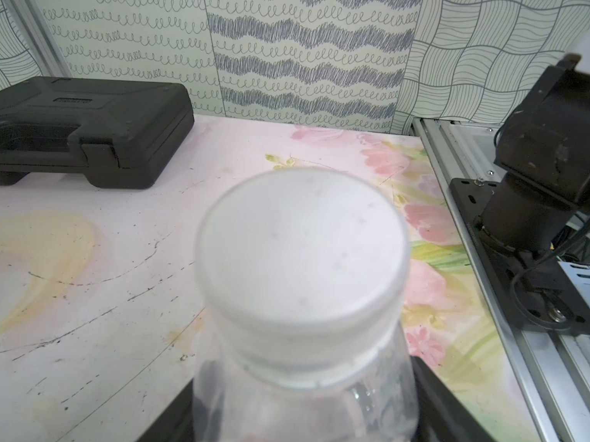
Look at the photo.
Measure the sideways offset of the metal rail at (481, 281) from the jaws. Report lengths in millimeters. Answer in a sentence. Answer: The lateral shift required before the jaws line up with the metal rail at (481, 281) is 162 mm to the right.
Please report the distance between the lens and the metal rail at (481, 281). Report lengths in millimeters. Answer in a sentence. Answer: The range from the camera to the metal rail at (481, 281) is 250 mm.
